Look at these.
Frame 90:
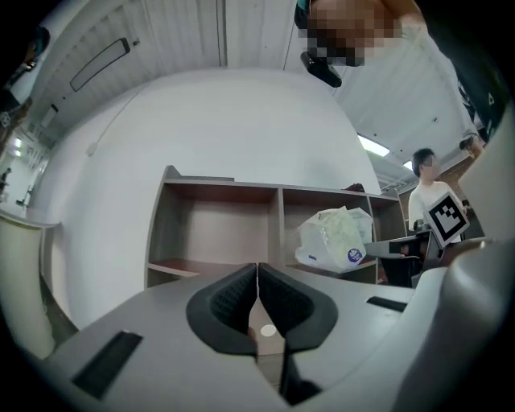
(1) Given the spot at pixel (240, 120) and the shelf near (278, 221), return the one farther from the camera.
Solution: the spot at pixel (240, 120)
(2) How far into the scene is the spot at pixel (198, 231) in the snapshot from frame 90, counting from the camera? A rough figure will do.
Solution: roughly 0.37 m
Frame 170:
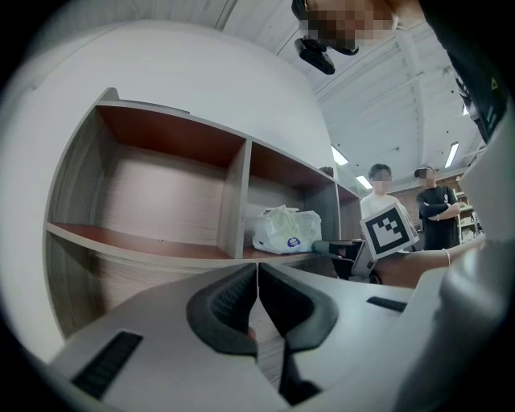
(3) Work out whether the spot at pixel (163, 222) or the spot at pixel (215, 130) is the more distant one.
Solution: the spot at pixel (163, 222)
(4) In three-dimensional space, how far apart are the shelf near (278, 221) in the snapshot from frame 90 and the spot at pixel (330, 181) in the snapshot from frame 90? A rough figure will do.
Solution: roughly 0.38 m
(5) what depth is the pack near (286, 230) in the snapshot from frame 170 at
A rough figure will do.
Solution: roughly 0.25 m
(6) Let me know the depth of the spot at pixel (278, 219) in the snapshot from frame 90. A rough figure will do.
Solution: roughly 0.29 m
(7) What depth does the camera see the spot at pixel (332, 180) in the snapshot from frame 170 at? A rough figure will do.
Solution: roughly 0.34 m
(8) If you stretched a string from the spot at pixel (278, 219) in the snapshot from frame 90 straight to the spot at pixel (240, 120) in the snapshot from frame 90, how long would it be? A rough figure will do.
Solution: roughly 0.56 m
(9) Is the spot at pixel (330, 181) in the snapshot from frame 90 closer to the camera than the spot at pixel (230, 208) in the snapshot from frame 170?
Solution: no
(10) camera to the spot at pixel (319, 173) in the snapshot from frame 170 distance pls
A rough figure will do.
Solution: roughly 0.31 m
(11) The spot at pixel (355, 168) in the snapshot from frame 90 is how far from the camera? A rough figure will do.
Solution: roughly 0.55 m
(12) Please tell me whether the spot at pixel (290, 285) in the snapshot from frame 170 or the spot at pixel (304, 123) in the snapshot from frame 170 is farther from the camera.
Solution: the spot at pixel (304, 123) in the snapshot from frame 170
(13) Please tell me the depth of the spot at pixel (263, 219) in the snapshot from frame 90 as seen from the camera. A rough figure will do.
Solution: roughly 0.41 m
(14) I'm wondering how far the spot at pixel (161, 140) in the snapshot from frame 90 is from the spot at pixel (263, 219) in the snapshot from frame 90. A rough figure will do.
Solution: roughly 0.63 m
